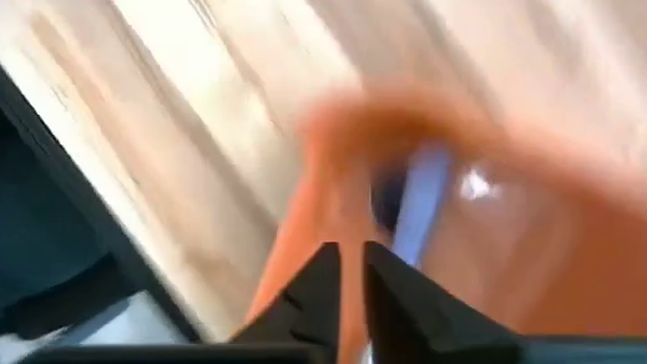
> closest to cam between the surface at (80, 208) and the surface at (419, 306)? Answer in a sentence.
From the camera's viewpoint, the closer of the surface at (80, 208) and the surface at (419, 306) is the surface at (419, 306).
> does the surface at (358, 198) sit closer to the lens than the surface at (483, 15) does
No.
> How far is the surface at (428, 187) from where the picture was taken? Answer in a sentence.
In camera coordinates, the surface at (428, 187) has a depth of 0.208m.
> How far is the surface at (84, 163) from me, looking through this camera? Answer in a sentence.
The image puts the surface at (84, 163) at a depth of 0.262m.
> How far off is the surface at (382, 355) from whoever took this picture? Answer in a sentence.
In camera coordinates, the surface at (382, 355) has a depth of 0.084m.
